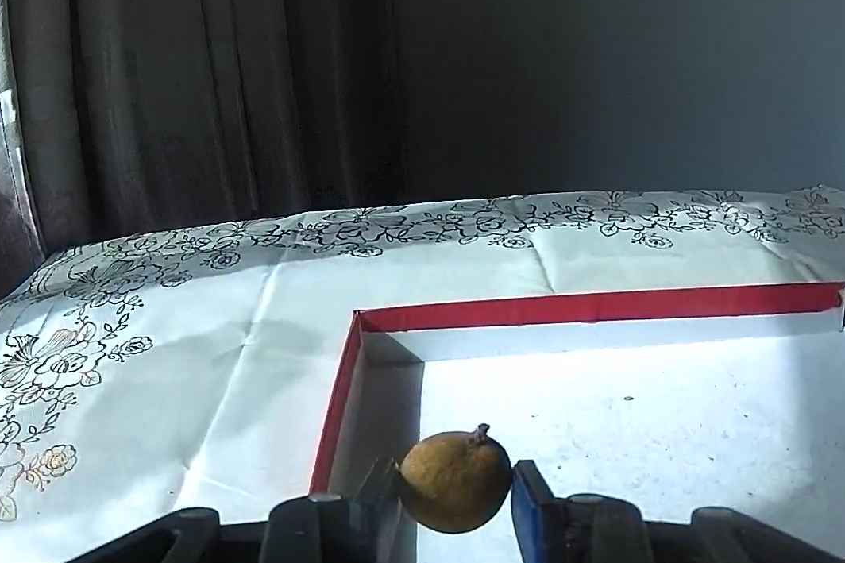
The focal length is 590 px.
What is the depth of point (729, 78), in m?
0.992
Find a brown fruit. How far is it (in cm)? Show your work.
Pixel: (453, 482)
Endpoints: (445, 432), (466, 532)
Span in the image = √((466 - 445)² + (532 - 432)²) = 102 px
Actual span ≈ 2.5 cm
Depth = focal length · actual span / span in the image = 590 · 2.5 / 102 = 14.5 cm
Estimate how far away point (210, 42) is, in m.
0.684
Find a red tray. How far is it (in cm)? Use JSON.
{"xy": [735, 299], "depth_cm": 32.3}
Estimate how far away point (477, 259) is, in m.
0.442
